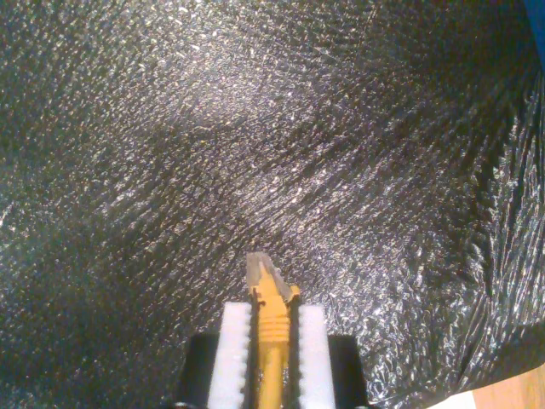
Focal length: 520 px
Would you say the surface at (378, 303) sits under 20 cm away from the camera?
no
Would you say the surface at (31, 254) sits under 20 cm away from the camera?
no
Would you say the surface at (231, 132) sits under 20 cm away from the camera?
no
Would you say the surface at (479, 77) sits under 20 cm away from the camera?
no
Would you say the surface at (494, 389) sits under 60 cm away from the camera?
yes
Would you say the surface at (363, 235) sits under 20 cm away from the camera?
no
